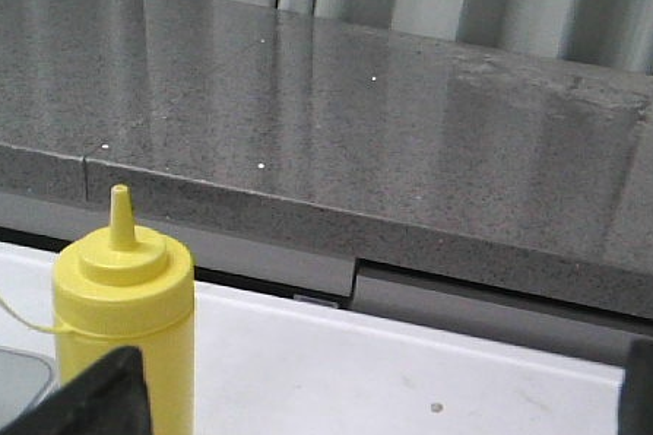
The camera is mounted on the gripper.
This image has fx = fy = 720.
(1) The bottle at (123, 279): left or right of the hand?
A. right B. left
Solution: B. left
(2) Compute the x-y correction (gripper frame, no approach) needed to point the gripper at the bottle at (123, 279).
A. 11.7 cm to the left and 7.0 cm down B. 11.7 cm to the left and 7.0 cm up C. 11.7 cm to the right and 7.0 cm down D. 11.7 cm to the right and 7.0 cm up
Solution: A. 11.7 cm to the left and 7.0 cm down
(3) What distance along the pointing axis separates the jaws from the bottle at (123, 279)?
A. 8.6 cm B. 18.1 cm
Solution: B. 18.1 cm
